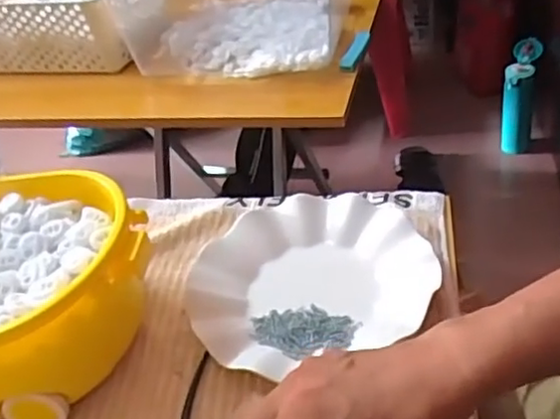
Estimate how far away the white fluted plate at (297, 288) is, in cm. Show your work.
Opposite edges: (186, 285), (441, 285)
Real size: about 20.0 cm
Apparent size = 441 - 186 = 255 px
Focal length: about 630 px
Depth = focal length * real size / apparent size = 630 * 20.0 / 255 = 49.4 cm
